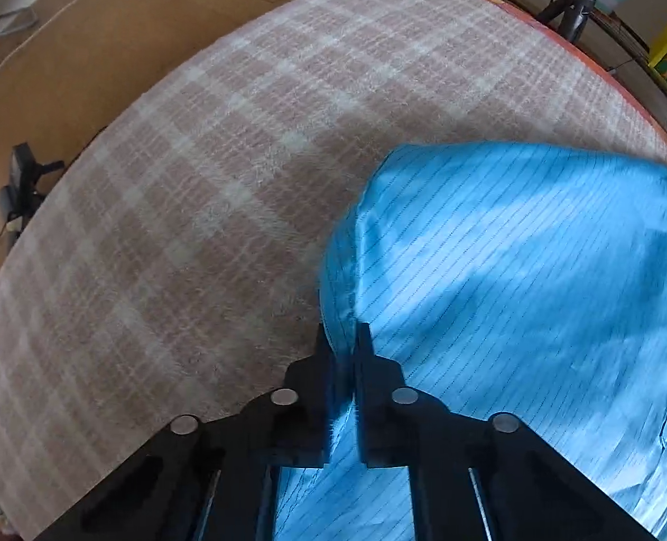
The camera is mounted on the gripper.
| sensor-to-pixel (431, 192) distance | 13.7 cm. |
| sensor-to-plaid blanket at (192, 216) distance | 14.8 cm. |
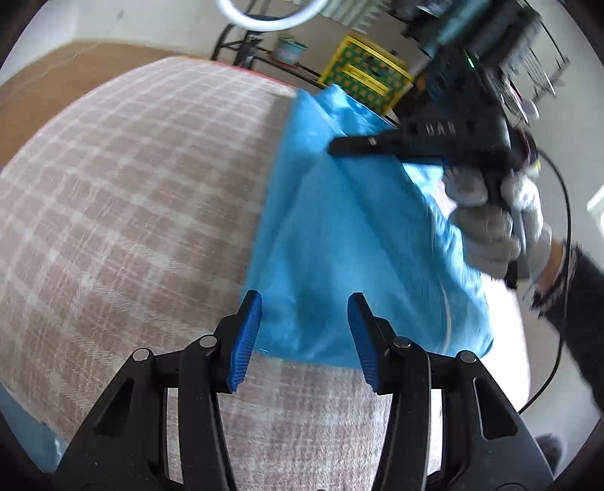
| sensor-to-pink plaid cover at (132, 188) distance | 16.3 cm. |
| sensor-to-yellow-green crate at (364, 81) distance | 79.0 cm. |
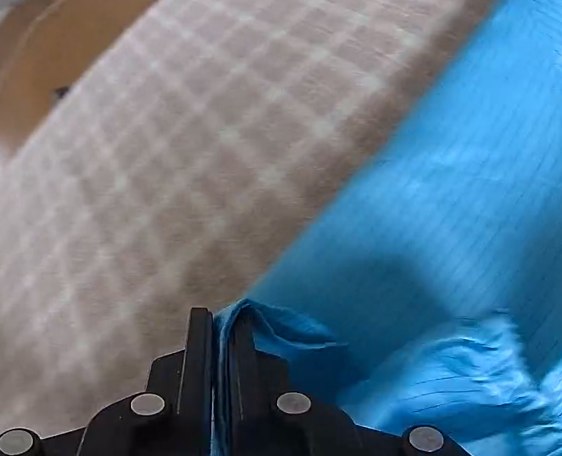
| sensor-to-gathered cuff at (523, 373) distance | 14.3 cm. |
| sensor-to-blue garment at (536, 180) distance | 17.1 cm. |
